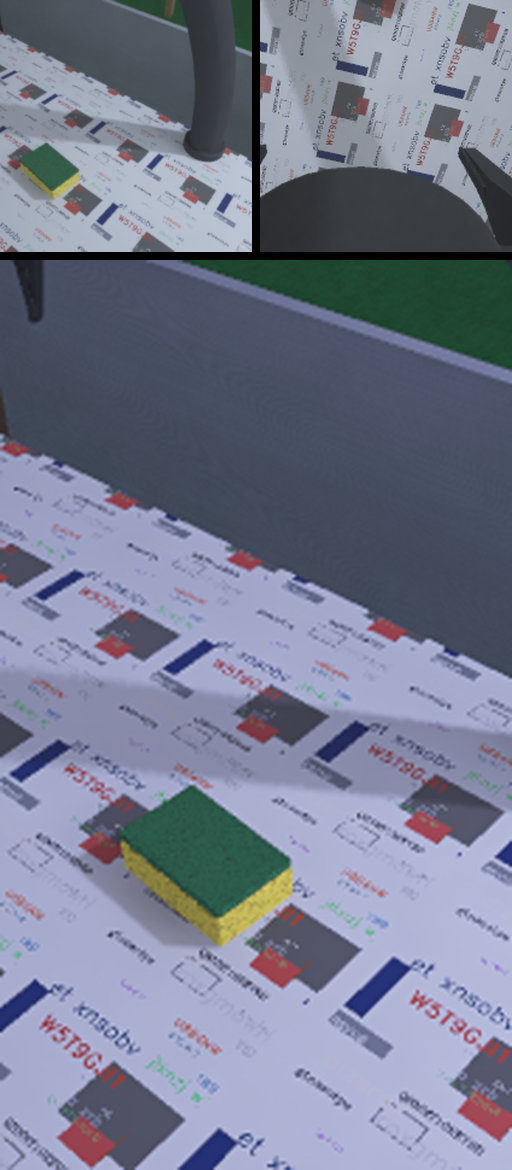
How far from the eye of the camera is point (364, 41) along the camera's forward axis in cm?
44.9

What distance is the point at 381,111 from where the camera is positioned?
49.6cm

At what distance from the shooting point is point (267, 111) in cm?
48.1

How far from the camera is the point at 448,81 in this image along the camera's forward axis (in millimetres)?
484

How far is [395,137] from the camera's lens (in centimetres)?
51.6

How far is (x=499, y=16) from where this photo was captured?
45.0cm

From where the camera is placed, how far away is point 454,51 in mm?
466
